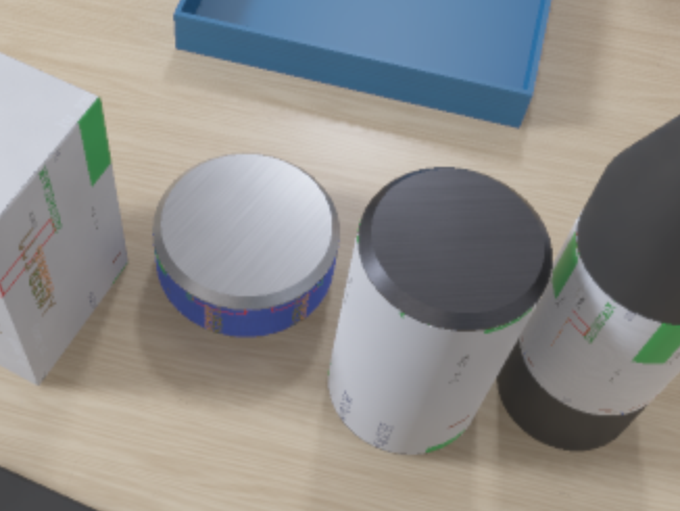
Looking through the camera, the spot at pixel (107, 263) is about 42.9 centimetres away.
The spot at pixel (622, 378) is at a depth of 36.5 centimetres.
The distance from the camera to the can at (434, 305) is 31.6 centimetres.
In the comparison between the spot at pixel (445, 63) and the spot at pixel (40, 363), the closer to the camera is the spot at pixel (40, 363).
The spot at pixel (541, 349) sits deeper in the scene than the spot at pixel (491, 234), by 5.2 centimetres.
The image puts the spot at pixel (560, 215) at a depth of 49.3 centimetres.
